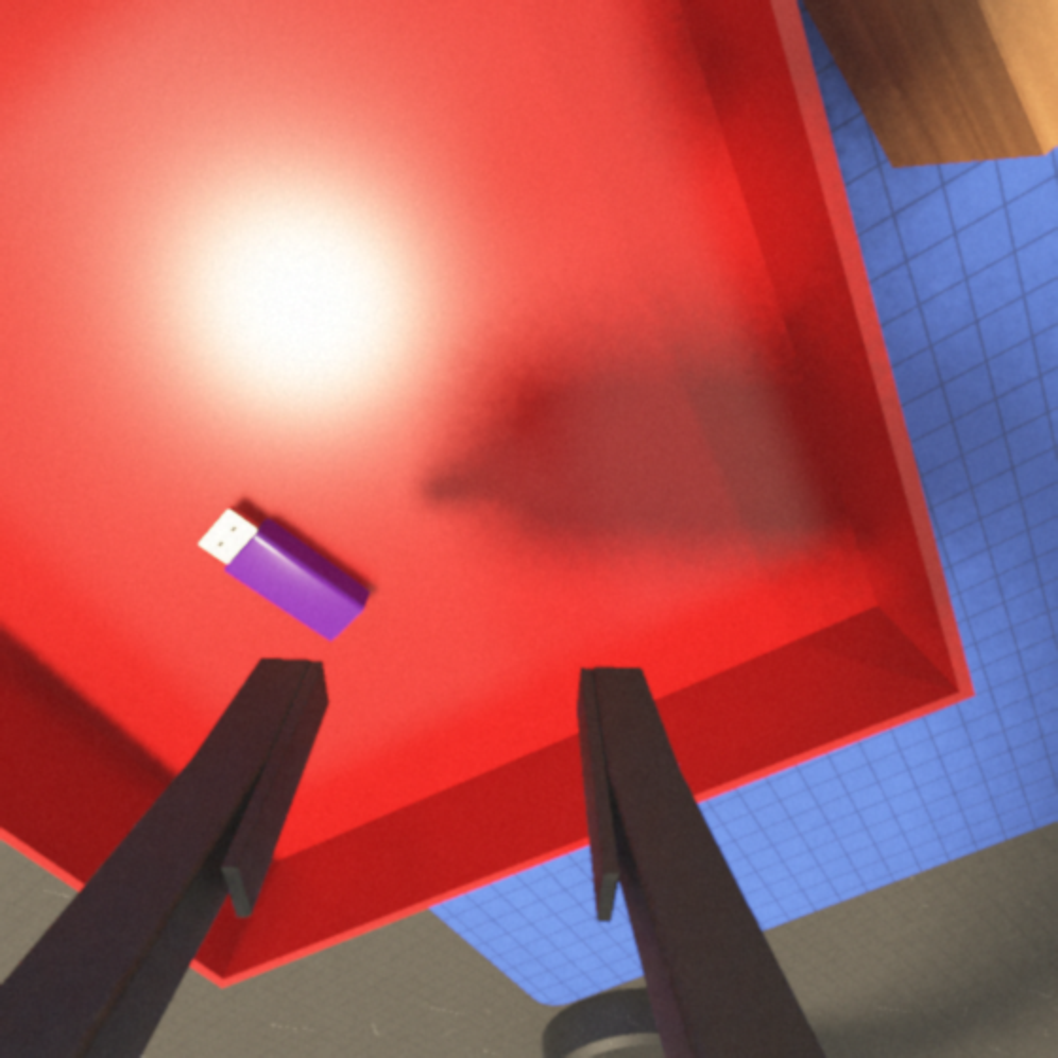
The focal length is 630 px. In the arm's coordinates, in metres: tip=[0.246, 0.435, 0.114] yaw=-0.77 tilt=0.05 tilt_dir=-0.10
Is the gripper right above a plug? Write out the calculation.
Plug: at (286, 573)
Going straight down, the gripper lands at: (467, 515)
Gap right in the picture ≈ -0.048 m
Gap up in the picture ≈ -0.013 m
Picture right, in the arm's axes = (cos(yaw), sin(yaw)) = (cos(-0.77), sin(-0.77)) = (0.718, -0.696)
Picture up, in the arm's axes = (-sin(yaw), cos(yaw)) = (0.696, 0.718)
Move = gap right × picture right + gap up × picture up = -0.048 × (0.718, -0.696) + (-0.013) × (0.696, 0.718) = (-0.044, 0.024) m
Target = tip + move = (0.246, 0.435) + (-0.044, 0.024) = (0.202, 0.459) m
Length of the move = √((-0.044)² + 0.024²) = 0.050 m
Lined up (within 0.02 m)? 0.050 ≥ 0.02, so no
